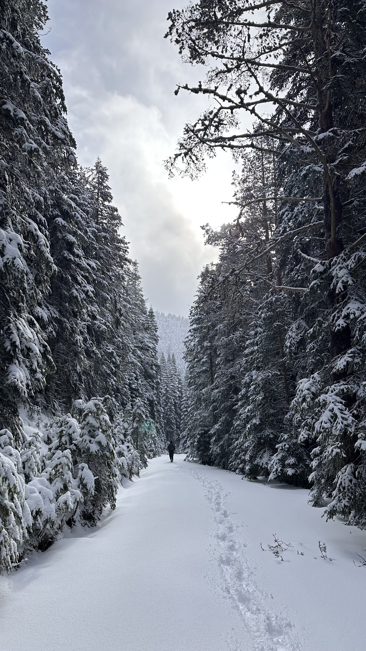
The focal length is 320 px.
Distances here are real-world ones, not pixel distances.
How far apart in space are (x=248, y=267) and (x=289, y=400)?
6633 mm

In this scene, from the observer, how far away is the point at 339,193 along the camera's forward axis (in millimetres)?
7102

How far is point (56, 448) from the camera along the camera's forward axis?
21.1ft

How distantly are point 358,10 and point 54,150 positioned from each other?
739 cm

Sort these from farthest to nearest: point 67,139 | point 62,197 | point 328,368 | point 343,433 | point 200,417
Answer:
point 200,417 → point 62,197 → point 67,139 → point 328,368 → point 343,433

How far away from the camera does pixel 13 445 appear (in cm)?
544

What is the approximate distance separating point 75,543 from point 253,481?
921cm

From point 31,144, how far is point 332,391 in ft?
26.6

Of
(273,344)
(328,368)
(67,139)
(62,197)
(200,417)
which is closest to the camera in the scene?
(328,368)

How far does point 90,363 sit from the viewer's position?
12.3 meters

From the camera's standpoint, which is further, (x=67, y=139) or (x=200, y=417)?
(x=200, y=417)

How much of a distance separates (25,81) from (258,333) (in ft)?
34.9

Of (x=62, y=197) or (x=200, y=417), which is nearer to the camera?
(x=62, y=197)

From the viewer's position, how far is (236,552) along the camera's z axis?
4836mm

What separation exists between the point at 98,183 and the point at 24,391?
15.9 m

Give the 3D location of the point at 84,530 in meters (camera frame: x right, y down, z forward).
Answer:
(-1.87, 3.89, 6.02)

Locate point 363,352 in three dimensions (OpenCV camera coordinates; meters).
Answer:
(3.17, 0.48, 5.57)

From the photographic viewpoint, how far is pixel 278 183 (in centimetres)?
961

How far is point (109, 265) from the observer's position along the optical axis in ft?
54.5

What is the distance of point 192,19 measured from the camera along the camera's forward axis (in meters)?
6.26

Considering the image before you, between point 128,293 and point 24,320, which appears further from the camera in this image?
point 128,293

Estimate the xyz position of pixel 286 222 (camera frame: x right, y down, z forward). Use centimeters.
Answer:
(320, -318, 976)

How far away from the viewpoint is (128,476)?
44.9 ft
